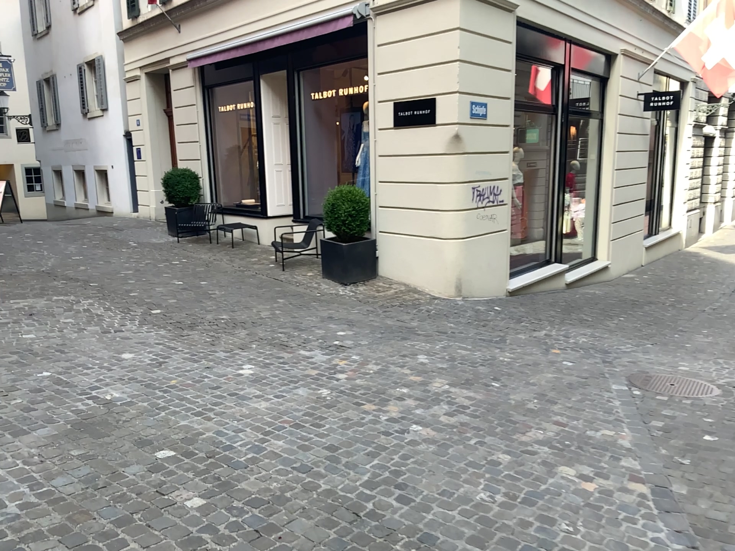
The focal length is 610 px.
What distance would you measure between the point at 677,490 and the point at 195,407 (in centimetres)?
284

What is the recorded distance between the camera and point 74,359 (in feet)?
15.9

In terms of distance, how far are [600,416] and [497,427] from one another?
880mm

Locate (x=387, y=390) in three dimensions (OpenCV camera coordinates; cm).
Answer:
(20, 85, 455)

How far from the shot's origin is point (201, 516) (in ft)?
8.76

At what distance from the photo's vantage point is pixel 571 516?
2.87 metres

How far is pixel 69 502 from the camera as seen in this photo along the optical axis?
107 inches

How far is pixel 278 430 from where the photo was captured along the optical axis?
12.1ft

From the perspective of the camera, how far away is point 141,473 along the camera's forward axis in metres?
3.03

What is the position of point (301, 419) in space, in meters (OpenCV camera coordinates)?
(-0.38, 0.91, 3.88)

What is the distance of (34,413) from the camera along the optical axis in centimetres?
371

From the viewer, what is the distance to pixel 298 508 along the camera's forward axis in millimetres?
2791

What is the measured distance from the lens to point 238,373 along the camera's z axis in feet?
15.6

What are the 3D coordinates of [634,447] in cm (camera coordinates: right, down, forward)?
(167, 105, 375)

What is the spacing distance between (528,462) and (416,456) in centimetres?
63
